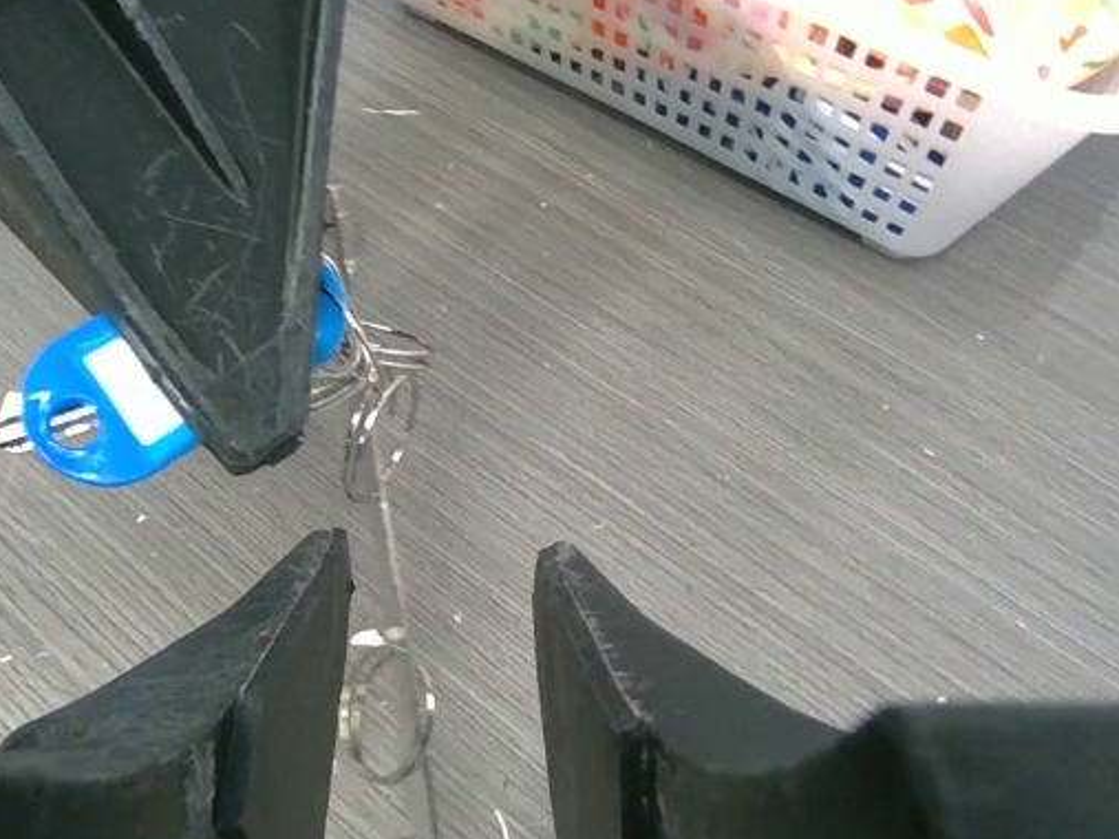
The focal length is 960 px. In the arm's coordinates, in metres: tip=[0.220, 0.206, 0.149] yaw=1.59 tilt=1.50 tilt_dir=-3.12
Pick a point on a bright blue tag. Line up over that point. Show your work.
Bright blue tag: pixel (82, 413)
Where the gripper would land: (417, 804)
Error right in the picture ≈ -0.049 m
Error up in the picture ≈ 0.005 m
Picture right, in the arm's axes = (cos(yaw), sin(yaw)) = (cos(1.59), sin(1.59)) = (-0.019, 1.000)
Picture up, in the arm's axes = (-sin(yaw), cos(yaw)) = (-1.000, -0.019)
Move = error right × picture right + error up × picture up = -0.049 × (-0.019, 1.000) + 0.005 × (-1.000, -0.019) = (-0.004, -0.049) m
New position = tip + move = (0.220, 0.206) + (-0.004, -0.049) = (0.216, 0.157) m
Distance to move = √((-0.004)² + (-0.049)²) = 0.049 m
Lined up before moving (within 0.02 m)? 0.049 ≥ 0.02, so no
